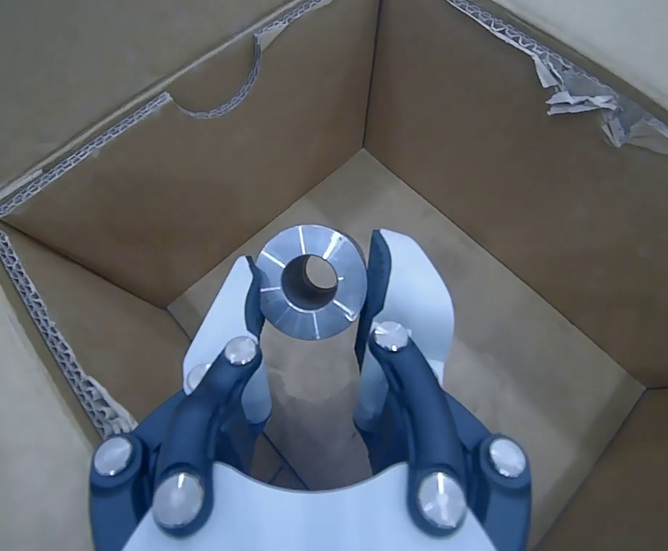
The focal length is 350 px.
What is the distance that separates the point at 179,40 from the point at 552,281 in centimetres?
27.7

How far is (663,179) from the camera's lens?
15.7cm

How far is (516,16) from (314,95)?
12.1cm

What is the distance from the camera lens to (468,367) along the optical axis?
273 millimetres

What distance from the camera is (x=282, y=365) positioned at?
269 millimetres

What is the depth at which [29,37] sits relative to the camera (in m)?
0.106

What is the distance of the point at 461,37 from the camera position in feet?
0.581

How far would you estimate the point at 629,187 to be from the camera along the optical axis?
0.171 metres

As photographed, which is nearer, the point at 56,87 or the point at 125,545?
the point at 125,545

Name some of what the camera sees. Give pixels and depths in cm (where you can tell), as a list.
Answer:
- silver metal sleeve (312, 284)
- box floor (528, 327): 28.2 cm

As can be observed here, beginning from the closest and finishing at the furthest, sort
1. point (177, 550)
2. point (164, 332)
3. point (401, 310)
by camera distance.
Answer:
1. point (177, 550)
2. point (401, 310)
3. point (164, 332)

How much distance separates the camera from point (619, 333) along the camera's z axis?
9.83 inches

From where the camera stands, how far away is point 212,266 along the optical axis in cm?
28.1

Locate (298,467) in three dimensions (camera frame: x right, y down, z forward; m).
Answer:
(-0.026, 0.130, 0.249)

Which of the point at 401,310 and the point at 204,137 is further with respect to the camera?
the point at 204,137

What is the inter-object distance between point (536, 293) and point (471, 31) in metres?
0.204

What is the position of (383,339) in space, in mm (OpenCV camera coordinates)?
(11, 17, 89)
